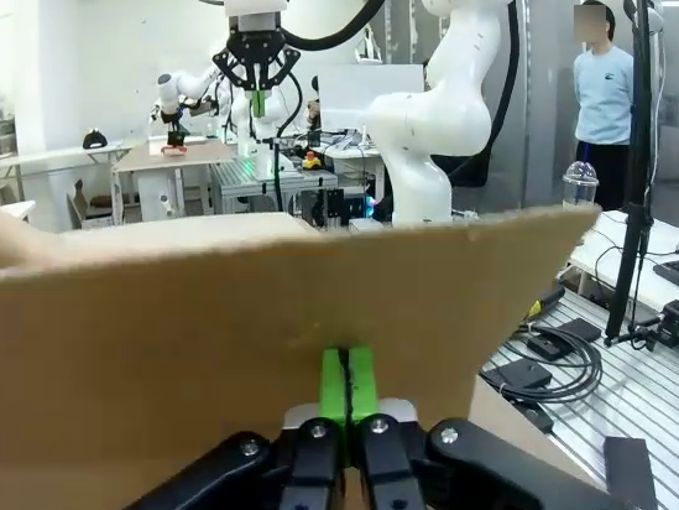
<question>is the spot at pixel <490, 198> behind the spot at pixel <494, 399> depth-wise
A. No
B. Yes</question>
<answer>B. Yes</answer>
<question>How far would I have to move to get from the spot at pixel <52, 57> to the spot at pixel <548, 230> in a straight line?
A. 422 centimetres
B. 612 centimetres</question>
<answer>A. 422 centimetres</answer>
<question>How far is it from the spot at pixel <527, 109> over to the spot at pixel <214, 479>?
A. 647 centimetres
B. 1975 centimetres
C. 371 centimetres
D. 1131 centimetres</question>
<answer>C. 371 centimetres</answer>
